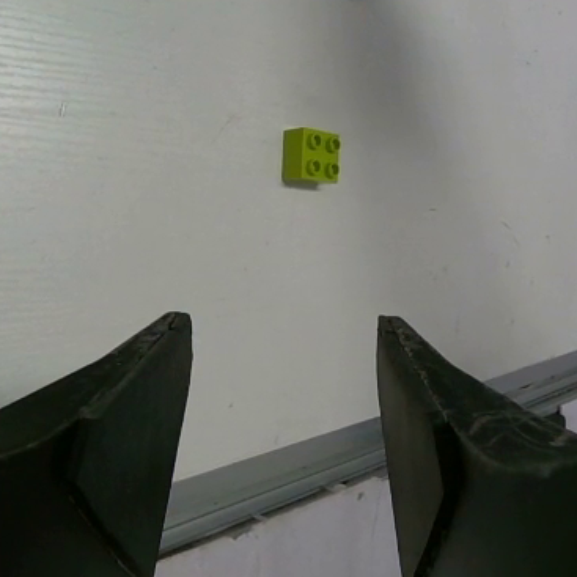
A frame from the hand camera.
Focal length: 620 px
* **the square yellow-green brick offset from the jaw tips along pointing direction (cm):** 20.8
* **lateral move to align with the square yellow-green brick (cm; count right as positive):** 0.8
